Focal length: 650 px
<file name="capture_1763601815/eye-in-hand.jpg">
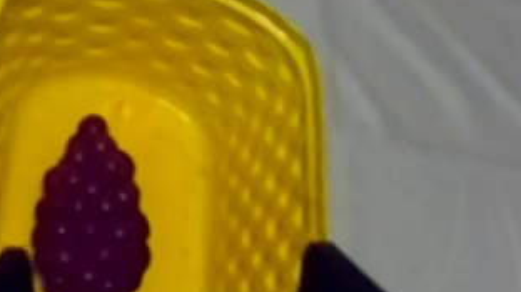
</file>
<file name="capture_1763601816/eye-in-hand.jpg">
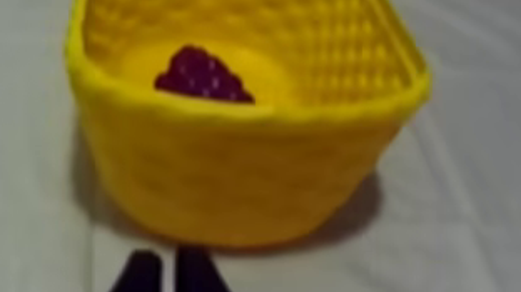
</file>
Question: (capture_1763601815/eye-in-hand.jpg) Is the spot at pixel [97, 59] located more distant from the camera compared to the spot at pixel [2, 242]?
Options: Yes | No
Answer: Yes

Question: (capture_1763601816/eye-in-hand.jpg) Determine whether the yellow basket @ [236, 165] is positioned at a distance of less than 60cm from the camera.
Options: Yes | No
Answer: Yes

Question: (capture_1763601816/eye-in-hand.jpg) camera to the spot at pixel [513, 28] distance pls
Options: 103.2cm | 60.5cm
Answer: 60.5cm

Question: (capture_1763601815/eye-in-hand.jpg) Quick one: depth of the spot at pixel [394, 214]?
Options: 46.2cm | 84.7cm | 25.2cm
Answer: 46.2cm

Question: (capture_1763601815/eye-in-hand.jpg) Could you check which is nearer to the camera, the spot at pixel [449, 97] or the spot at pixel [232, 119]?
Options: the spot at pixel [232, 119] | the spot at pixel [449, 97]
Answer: the spot at pixel [232, 119]

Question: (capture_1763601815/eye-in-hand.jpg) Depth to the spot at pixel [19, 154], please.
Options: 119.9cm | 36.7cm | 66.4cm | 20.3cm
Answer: 36.7cm

